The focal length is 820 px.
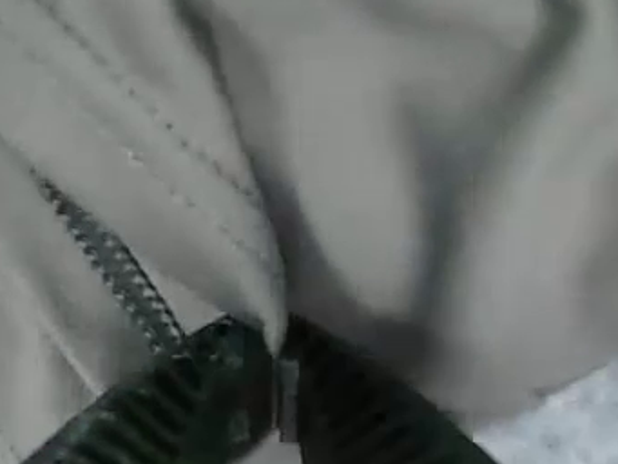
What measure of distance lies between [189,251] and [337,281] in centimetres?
2.4

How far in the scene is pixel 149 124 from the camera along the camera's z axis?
0.122m

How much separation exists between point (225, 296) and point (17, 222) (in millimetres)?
35

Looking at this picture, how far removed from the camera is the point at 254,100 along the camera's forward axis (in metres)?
0.121

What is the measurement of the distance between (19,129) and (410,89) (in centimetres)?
5.8

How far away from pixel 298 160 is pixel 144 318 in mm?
37

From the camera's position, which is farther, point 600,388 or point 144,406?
point 600,388

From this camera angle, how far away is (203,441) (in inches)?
4.17

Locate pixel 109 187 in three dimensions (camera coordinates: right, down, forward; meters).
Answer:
(-0.030, -0.007, 0.125)

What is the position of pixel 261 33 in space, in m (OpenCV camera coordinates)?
(-0.007, -0.028, 0.117)

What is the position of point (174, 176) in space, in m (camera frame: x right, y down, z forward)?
(-0.020, -0.008, 0.124)

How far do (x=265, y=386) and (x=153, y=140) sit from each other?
42 mm

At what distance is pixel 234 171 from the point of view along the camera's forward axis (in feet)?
0.406

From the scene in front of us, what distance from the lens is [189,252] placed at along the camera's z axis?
4.98 inches

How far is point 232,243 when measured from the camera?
126 millimetres

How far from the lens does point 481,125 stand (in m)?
0.118

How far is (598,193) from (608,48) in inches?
0.81

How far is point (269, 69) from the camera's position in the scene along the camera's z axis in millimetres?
119

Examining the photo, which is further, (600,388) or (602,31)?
(600,388)

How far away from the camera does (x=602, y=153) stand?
117mm
